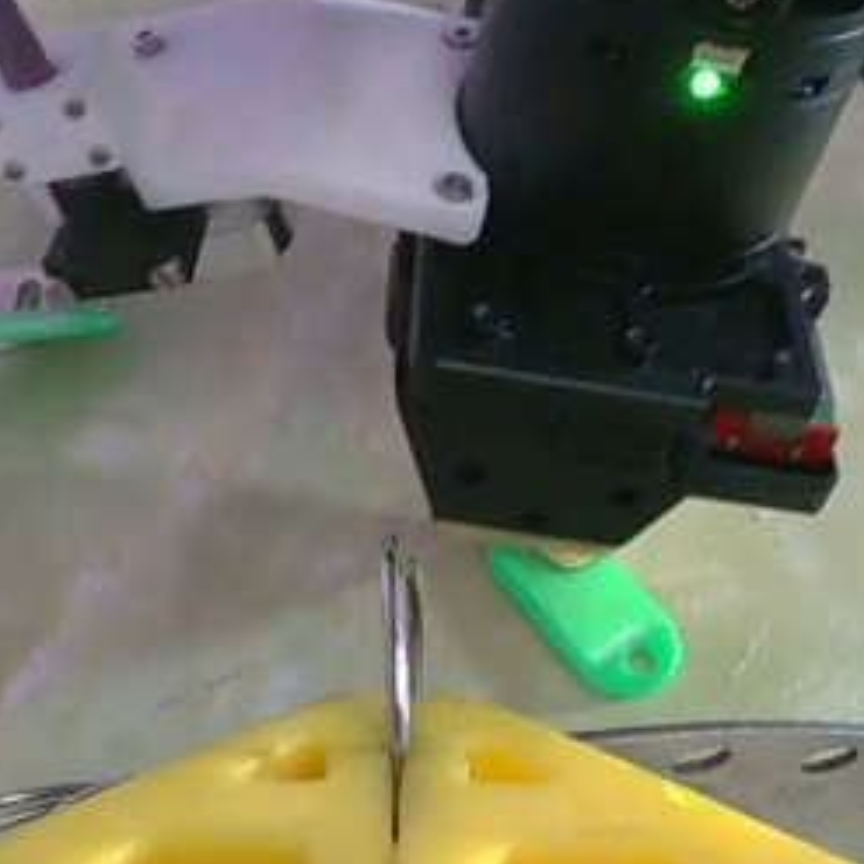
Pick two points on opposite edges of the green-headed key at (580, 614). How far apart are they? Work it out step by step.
Real size ≈ 2.2 cm
Opposite edges: (549, 642), (631, 571)
Size in pixels = √((631 - 549)² + (642 - 571)²) = 108 px
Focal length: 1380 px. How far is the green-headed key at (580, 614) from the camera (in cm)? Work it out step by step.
Distance = focal length × real size / size in pixels = 1380 × 2.2 / 108 = 28.1 cm
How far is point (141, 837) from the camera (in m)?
0.07
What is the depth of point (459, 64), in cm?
21.8
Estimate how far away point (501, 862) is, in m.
0.07
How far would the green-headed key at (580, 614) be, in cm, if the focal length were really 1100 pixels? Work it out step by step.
Distance = focal length × real size / size in pixels = 1100 × 2.2 / 108 = 22.4 cm
